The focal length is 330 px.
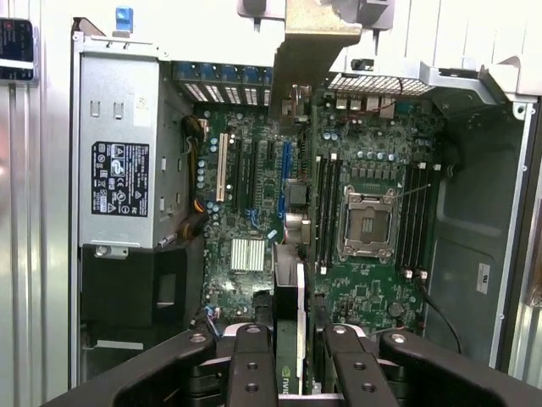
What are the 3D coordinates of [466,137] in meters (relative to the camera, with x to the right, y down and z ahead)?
(0.231, -0.082, 0.389)

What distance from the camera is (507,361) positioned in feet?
1.03

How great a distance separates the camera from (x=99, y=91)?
281 mm

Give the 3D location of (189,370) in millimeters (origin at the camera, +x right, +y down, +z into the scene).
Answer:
(-23, 46, 94)

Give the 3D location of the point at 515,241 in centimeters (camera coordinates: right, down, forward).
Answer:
(22.3, 3.1, 30.0)

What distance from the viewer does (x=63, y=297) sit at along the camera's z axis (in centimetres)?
45.6

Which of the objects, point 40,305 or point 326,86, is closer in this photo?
point 326,86

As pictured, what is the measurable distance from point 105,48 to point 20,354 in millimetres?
437

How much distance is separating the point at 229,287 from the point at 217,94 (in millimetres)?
245

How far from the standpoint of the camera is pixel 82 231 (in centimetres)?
29.3

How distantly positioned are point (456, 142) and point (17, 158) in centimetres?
57.0

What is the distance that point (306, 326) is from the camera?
124 millimetres

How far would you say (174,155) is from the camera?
0.35 m

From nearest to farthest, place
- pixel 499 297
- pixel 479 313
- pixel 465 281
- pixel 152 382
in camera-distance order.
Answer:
pixel 152 382, pixel 499 297, pixel 479 313, pixel 465 281

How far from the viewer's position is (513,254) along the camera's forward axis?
11.86 inches

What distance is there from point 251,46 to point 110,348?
30.7 centimetres

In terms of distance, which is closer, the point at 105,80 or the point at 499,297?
the point at 105,80

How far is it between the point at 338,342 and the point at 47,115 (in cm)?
49.0

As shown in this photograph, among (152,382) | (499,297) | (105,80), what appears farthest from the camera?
(499,297)

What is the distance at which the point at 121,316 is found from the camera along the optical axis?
30.1cm

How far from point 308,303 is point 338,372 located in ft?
0.14

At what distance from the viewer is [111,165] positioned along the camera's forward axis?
0.944ft
